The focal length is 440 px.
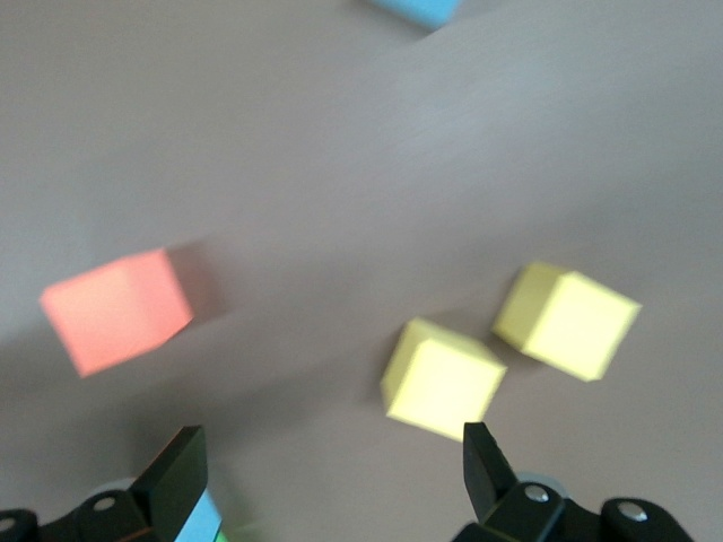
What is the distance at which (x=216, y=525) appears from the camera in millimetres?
382

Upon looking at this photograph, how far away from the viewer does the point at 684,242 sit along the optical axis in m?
0.366

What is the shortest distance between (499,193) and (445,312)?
106 mm

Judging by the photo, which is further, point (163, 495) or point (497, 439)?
point (497, 439)

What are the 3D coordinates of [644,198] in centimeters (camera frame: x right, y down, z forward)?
(23.2, -6.2, 35.8)

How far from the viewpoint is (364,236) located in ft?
1.155

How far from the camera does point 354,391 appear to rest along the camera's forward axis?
372mm

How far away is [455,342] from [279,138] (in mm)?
208

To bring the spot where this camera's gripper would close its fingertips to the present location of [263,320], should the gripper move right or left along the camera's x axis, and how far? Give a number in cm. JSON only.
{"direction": "left", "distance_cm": 7.1}

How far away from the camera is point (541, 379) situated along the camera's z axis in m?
0.379

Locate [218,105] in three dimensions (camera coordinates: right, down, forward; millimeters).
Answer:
(-111, -127, 331)

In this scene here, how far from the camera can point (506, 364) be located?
0.375m

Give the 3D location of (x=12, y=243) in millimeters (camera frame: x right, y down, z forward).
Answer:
(-276, -23, 340)

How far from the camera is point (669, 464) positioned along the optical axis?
15.74 inches

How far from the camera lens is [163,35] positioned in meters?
0.322

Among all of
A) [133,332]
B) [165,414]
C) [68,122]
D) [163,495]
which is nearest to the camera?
[163,495]

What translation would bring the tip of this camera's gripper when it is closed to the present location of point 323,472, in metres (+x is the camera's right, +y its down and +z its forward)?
(-0.025, 0.116, 0.219)

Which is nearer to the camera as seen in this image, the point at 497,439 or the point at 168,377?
the point at 168,377

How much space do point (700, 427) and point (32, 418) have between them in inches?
23.05

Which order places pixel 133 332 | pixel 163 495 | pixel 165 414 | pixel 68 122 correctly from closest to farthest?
pixel 163 495 → pixel 133 332 → pixel 68 122 → pixel 165 414

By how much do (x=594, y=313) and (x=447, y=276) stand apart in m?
0.111

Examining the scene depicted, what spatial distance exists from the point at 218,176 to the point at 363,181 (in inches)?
4.44

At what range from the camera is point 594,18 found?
0.334m

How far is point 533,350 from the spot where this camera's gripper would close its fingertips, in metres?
0.196

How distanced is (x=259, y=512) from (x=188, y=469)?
299 mm

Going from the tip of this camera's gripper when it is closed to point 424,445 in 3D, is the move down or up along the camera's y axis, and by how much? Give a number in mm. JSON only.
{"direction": "down", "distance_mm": 92}
